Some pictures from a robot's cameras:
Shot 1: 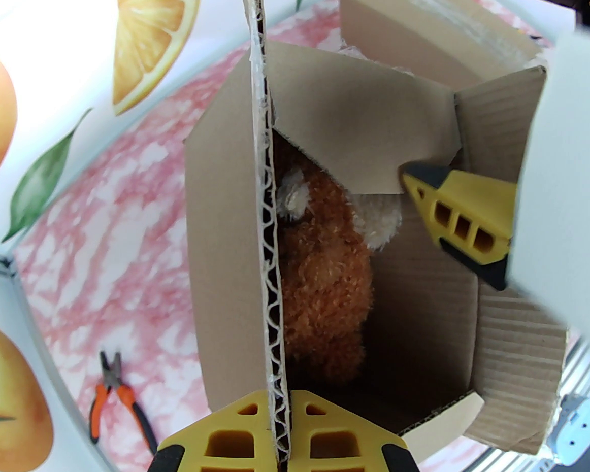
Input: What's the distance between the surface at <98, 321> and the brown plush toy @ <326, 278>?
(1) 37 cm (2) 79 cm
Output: 1
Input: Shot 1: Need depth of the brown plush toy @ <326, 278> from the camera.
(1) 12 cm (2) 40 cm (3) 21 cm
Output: 3
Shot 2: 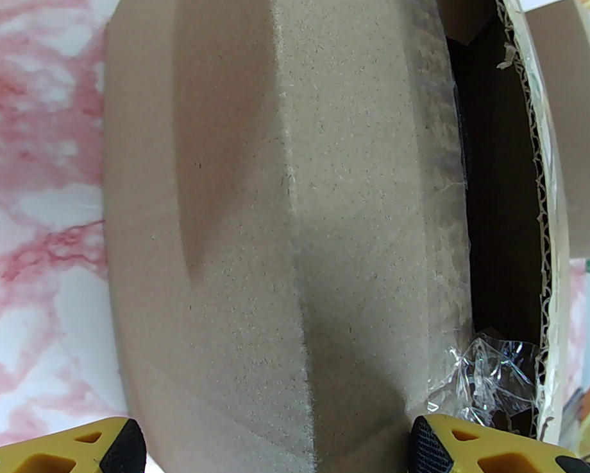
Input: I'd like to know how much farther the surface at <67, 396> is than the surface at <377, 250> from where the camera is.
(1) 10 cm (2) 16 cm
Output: 1
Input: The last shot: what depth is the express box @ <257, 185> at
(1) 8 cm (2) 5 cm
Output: 1
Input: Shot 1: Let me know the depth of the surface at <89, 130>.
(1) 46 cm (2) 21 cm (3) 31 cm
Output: 1
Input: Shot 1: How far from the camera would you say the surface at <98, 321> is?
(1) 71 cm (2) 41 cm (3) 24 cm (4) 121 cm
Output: 2
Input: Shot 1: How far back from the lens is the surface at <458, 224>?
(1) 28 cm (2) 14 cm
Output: 2
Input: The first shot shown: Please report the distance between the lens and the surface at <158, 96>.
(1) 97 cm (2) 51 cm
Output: 2
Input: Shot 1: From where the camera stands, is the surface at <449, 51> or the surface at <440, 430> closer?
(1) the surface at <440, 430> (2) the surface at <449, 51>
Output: 1
